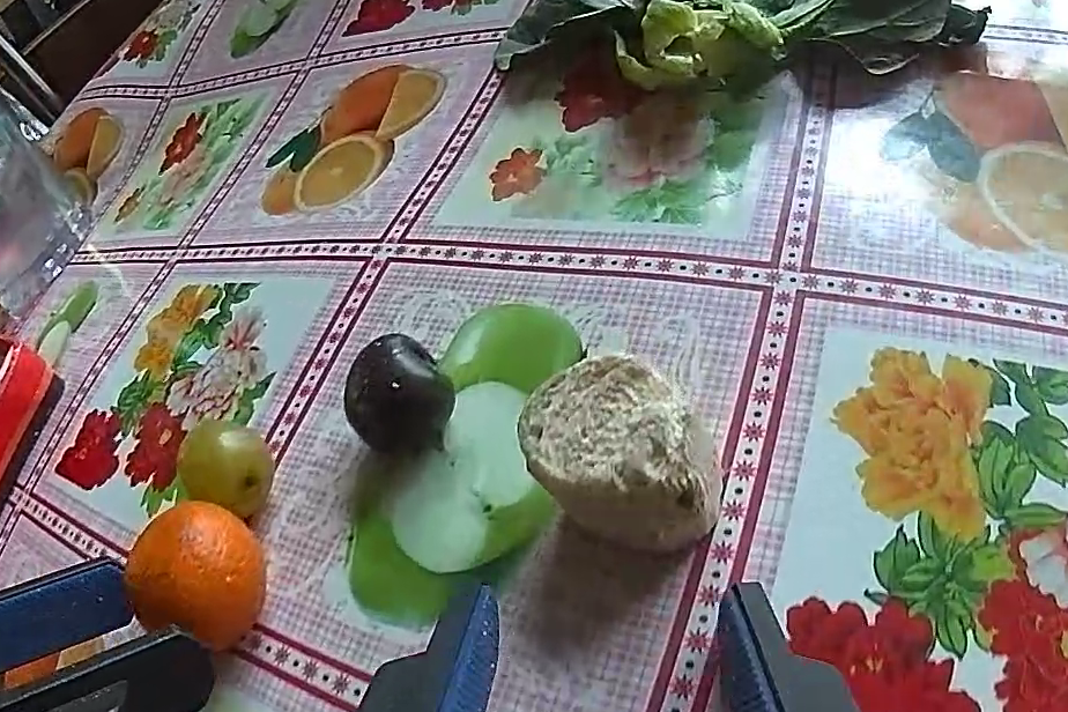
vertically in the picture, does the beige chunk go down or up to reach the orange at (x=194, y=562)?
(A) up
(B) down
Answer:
(B)
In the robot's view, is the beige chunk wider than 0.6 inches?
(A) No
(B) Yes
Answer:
(B)
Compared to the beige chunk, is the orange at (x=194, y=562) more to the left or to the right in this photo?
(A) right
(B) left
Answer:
(B)
